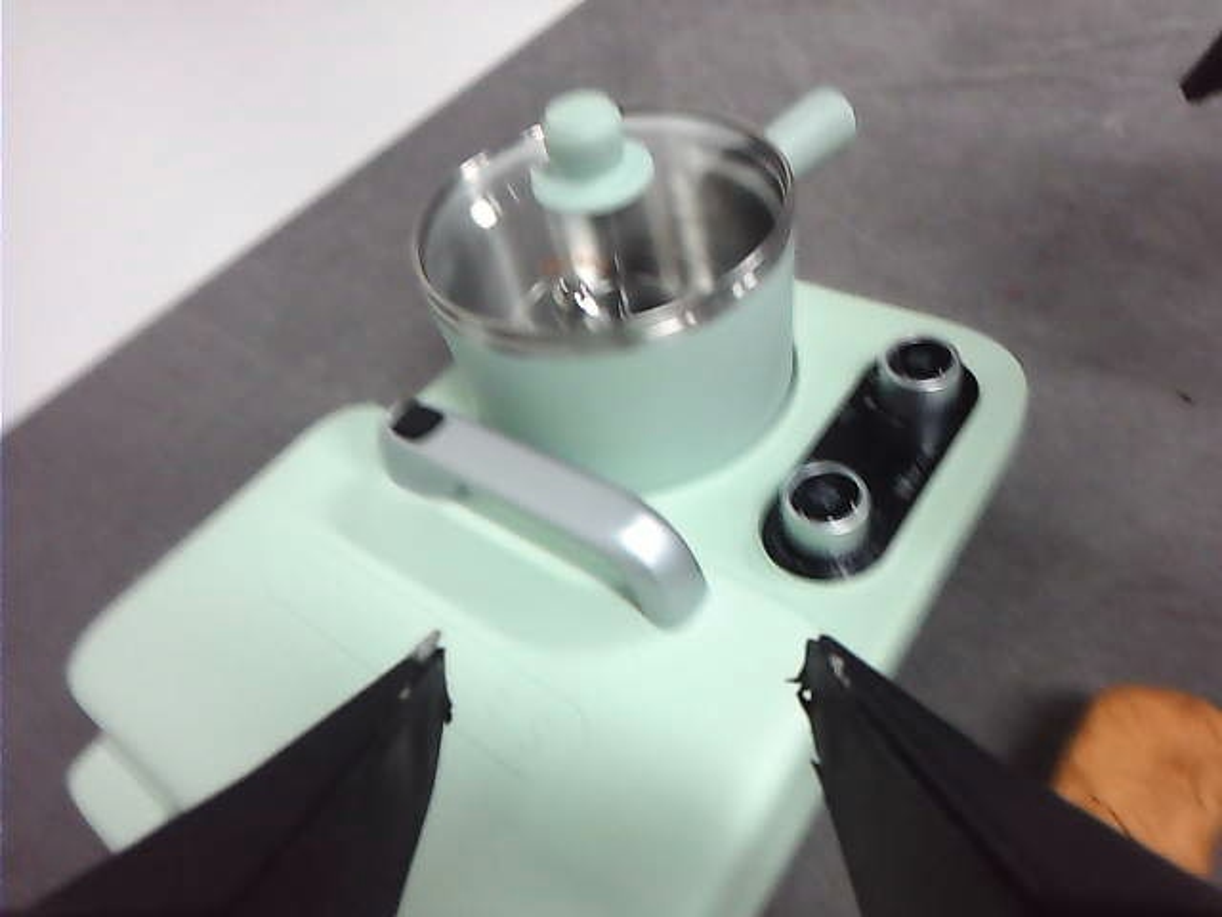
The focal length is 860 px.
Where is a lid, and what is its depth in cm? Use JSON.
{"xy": [613, 228], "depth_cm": 34.6}
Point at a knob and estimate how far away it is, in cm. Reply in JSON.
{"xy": [825, 495], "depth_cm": 32.8}
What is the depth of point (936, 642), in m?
0.365
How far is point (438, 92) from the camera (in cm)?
79.2
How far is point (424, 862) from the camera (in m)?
0.255
